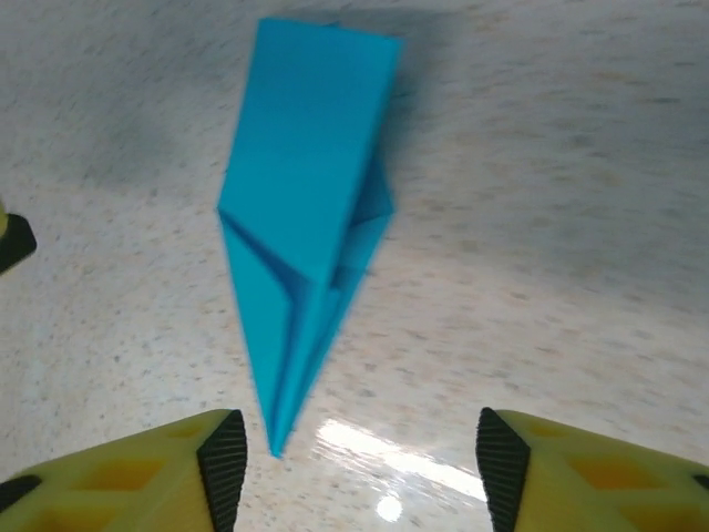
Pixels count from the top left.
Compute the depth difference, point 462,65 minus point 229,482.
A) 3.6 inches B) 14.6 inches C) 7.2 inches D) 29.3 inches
A) 3.6 inches
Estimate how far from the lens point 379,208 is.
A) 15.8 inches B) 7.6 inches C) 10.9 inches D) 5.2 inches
B) 7.6 inches
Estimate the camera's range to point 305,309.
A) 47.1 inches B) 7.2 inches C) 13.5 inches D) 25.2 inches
B) 7.2 inches
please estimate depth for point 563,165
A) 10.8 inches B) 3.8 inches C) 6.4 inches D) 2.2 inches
C) 6.4 inches
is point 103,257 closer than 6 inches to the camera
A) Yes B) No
B) No
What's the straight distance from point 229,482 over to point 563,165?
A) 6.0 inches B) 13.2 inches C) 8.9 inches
A) 6.0 inches
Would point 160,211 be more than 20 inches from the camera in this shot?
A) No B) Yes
A) No
